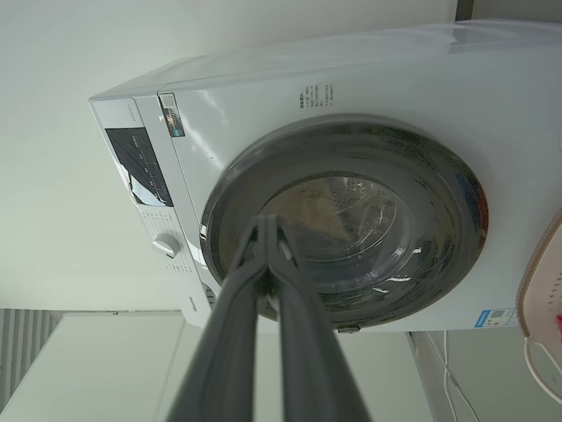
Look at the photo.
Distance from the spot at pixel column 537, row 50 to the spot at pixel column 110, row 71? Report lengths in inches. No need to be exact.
41 in
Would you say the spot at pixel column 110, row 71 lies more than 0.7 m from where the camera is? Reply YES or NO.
YES
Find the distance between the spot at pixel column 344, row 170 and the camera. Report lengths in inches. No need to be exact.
17 in
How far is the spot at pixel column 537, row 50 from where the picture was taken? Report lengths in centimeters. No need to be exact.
37 cm
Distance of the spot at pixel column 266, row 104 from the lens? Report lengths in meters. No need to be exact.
0.41 m
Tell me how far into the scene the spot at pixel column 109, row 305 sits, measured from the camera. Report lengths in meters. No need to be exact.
1.59 m
